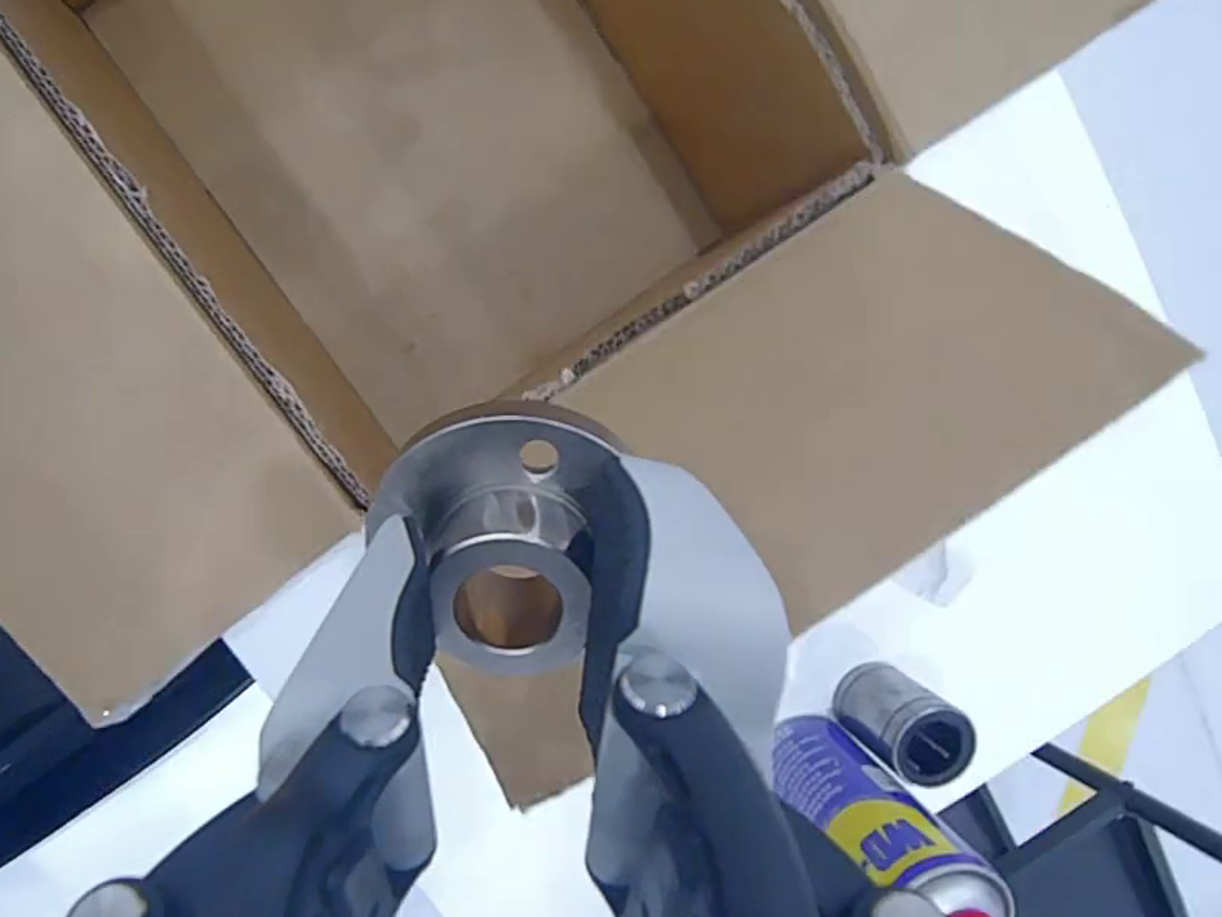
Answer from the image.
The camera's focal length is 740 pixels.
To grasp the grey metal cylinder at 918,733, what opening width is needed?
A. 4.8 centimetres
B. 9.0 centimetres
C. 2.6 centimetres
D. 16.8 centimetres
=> A
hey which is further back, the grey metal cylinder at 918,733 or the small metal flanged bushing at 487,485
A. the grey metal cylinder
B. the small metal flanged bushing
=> A
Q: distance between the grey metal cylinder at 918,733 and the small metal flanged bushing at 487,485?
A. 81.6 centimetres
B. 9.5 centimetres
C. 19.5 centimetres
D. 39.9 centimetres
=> D
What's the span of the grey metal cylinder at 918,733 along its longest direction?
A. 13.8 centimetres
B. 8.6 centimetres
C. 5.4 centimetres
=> B
